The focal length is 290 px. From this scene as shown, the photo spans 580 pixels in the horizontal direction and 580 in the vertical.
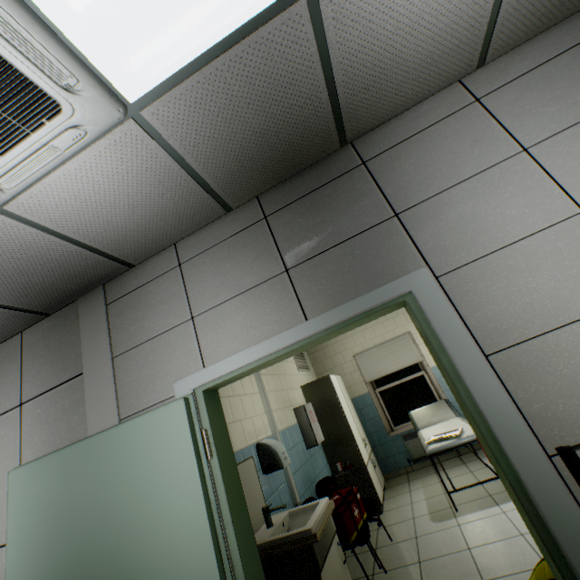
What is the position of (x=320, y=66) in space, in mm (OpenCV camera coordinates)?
(166, -1225, 1590)

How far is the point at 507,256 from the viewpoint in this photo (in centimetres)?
162

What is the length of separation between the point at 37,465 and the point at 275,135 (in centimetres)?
279

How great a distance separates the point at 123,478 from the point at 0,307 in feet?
5.85

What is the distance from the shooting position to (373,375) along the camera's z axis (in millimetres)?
6277

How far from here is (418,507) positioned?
4.05 meters

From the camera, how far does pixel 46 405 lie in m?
2.46

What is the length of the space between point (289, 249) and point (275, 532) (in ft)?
7.19

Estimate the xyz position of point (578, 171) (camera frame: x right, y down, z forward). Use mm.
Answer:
(1613, -661, 1620)

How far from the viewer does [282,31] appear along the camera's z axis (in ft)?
4.54

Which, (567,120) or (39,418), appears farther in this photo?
(39,418)

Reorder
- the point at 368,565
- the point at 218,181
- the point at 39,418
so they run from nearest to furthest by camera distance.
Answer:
1. the point at 218,181
2. the point at 39,418
3. the point at 368,565

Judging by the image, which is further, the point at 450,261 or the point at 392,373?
the point at 392,373

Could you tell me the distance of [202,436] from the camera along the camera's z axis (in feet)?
6.15

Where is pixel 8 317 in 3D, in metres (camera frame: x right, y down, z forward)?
(-2.46, 0.24, 2.54)

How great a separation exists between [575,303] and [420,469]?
5370mm

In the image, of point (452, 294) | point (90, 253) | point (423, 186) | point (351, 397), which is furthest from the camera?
point (351, 397)

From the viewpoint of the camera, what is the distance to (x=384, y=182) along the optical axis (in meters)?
1.99

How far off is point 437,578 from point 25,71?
4.44 meters

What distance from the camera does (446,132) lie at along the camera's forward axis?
6.36ft

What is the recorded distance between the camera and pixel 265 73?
1523mm

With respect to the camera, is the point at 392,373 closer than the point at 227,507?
No

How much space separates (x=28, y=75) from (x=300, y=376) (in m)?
5.22
